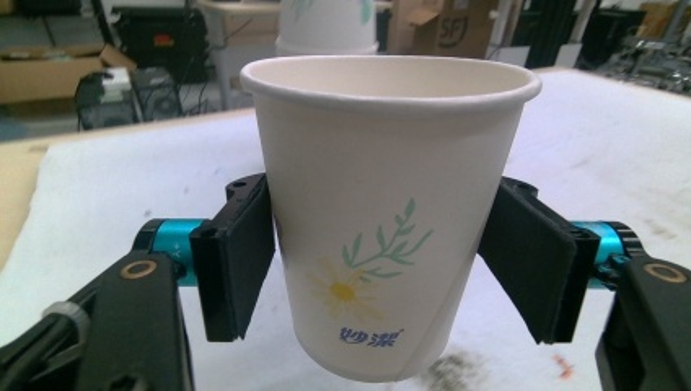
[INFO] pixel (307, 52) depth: 23.1 cm.
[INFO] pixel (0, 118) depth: 185.4 cm.
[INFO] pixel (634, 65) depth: 300.0 cm.
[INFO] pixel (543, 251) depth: 7.7 cm.
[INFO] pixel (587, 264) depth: 7.0 cm.
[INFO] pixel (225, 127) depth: 36.7 cm.
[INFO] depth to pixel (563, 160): 33.7 cm.
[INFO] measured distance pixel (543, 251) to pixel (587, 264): 0.9 cm.
